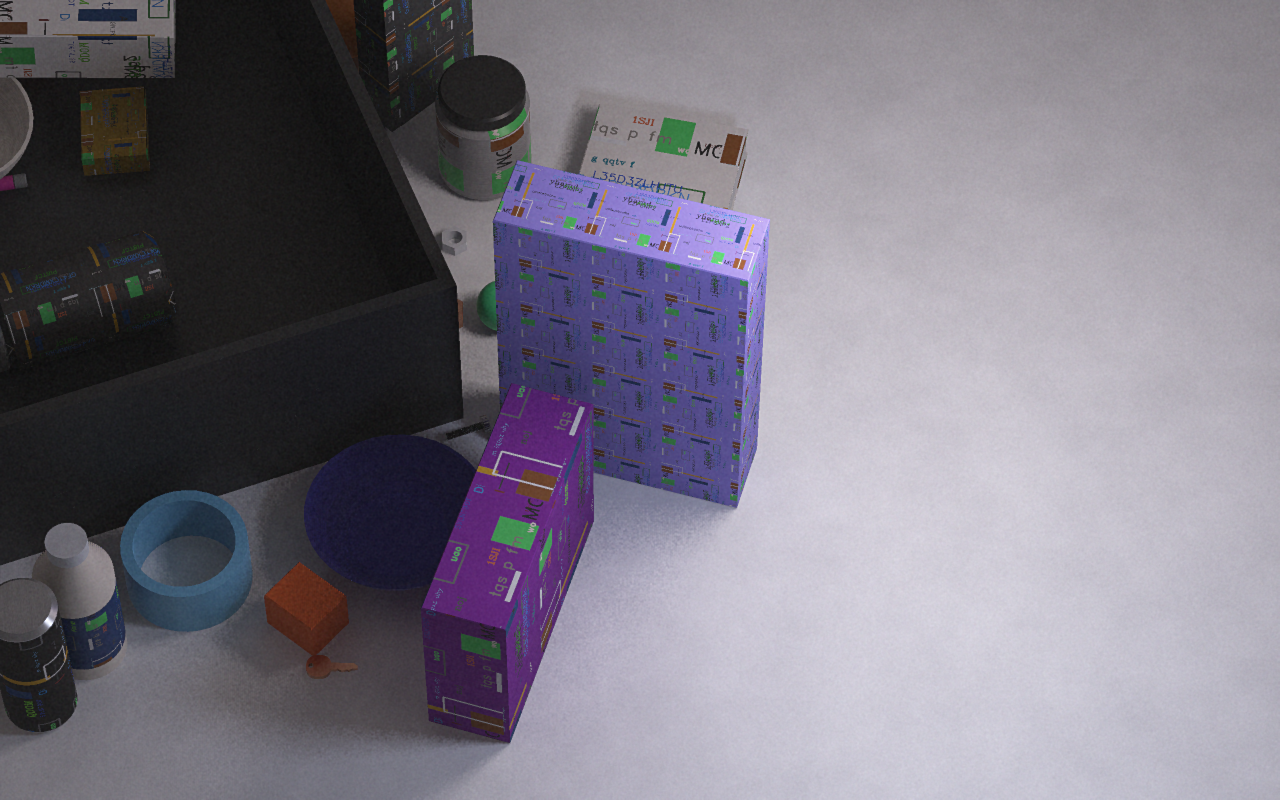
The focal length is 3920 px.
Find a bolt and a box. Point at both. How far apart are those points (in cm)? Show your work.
Bolt: at (471, 428), depth: about 299.4 cm
Box: at (509, 563), depth: about 275.0 cm
Offset across the image: about 10.0 cm
Depth offset = 299.4 - 275.0 = 24.4 cm
Total distance = sqrt(offset across the image^2 + depth offset^2) = sqrt(10.0^2 + 24.4^2) = 26.4 cm
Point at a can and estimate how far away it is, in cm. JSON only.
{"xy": [34, 658], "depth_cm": 276.2}
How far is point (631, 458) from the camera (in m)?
2.952
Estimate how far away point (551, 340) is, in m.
2.857
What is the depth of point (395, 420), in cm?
297.9
